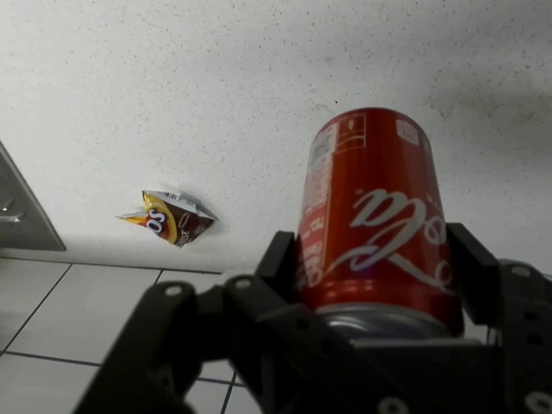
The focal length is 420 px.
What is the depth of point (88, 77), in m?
0.567
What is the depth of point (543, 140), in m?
0.492
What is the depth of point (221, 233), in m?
0.709
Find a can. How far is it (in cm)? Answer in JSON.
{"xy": [372, 276], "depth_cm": 12.7}
